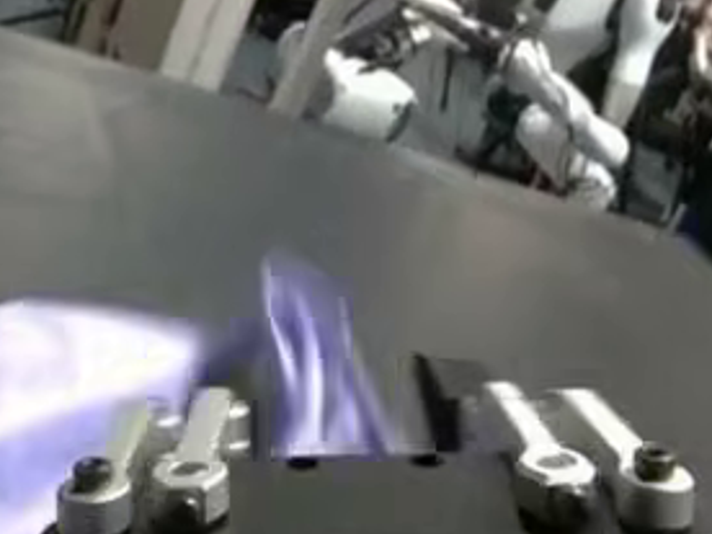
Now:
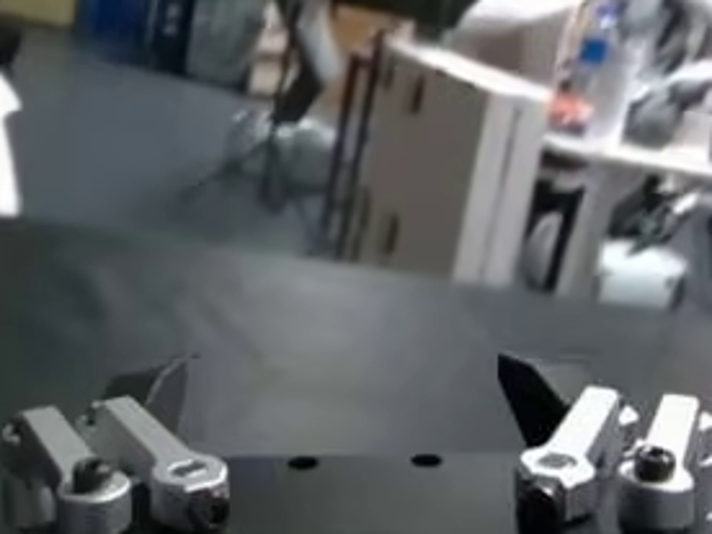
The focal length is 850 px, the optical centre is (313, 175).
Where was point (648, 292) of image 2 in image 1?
[374, 117]
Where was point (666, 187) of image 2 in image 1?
[408, 13]
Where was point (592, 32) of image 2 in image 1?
out of view
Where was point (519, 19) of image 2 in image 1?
out of view
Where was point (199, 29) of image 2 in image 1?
out of view
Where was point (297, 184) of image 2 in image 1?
out of view
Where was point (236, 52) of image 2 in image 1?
out of view
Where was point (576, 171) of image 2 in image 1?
out of view
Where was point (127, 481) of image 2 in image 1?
on the gripper
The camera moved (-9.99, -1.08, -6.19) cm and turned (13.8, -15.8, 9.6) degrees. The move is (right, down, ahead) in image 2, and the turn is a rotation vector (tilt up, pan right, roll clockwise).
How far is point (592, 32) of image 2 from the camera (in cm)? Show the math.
Match in image 1: out of view, so can't triangulate
Estimated depth ≈ 163.4 cm
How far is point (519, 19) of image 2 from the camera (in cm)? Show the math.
Match in image 1: out of view, so can't triangulate
Estimated depth ≈ 268.0 cm
